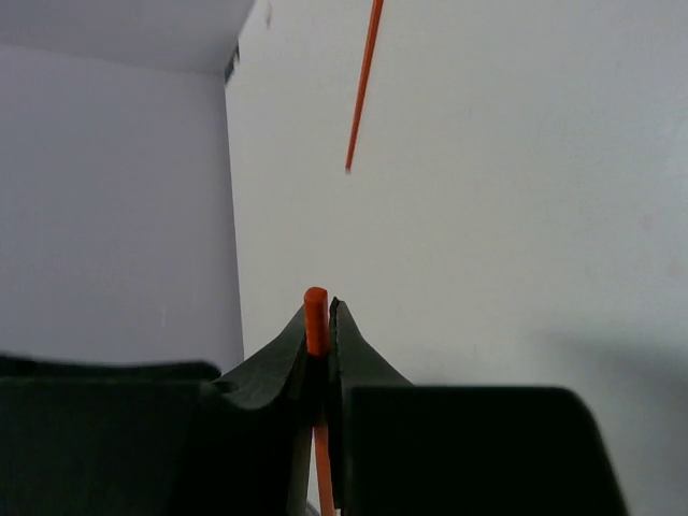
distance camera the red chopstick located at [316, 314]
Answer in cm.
10.5

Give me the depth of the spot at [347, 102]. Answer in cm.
39.3

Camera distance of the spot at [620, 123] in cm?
18.2

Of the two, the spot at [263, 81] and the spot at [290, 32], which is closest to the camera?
spot at [290, 32]

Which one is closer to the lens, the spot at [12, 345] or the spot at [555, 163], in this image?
spot at [555, 163]

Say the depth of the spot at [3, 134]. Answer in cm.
67.7

